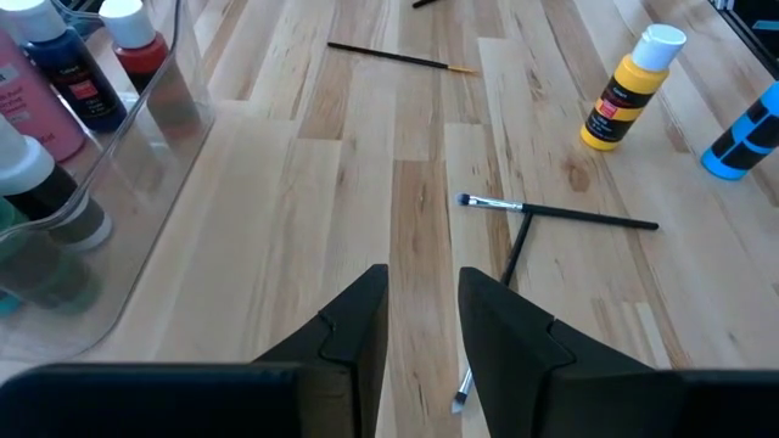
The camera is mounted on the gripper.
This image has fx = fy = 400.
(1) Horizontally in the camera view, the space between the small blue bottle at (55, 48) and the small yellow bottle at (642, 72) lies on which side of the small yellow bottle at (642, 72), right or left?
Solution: left
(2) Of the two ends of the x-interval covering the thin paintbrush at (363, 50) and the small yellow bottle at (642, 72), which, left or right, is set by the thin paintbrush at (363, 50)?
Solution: left
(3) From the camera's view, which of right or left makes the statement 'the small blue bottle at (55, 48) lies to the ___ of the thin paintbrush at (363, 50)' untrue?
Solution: right
